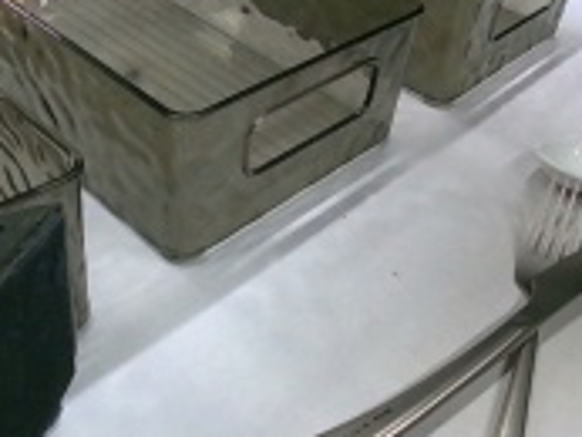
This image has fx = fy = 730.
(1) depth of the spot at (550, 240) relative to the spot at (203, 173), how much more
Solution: Depth difference is 61 millimetres.
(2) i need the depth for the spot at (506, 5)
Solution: The spot at (506, 5) sits about 406 millimetres away.
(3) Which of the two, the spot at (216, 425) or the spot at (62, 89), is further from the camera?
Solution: That's the spot at (62, 89).
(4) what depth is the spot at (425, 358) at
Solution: 287 millimetres from the camera.
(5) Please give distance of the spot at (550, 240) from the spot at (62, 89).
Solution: Close to 230 millimetres.
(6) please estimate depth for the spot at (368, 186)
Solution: Roughly 360 millimetres from the viewpoint.
